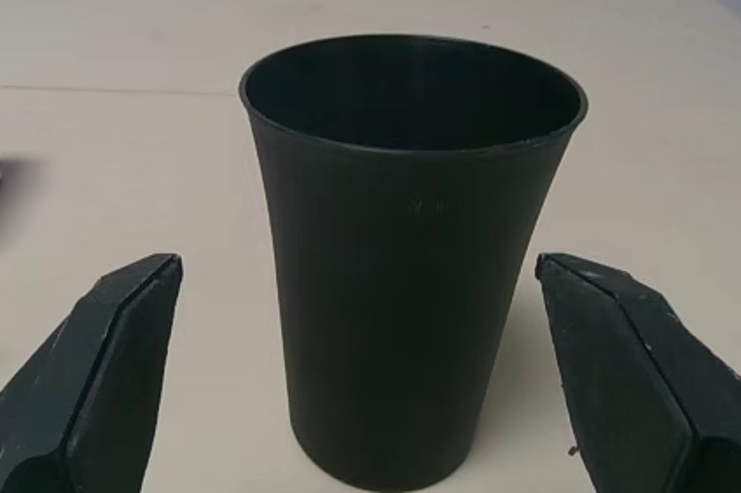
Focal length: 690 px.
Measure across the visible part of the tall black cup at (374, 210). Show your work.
Physical size ≈ 12.7 cm
Edge pixels: (297, 435), (434, 37)
Size in the image = √((434 - 297)² + (435 - 37)²) = 421 px
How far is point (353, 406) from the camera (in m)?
0.187
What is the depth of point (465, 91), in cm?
20.0
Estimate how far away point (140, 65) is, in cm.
54.2
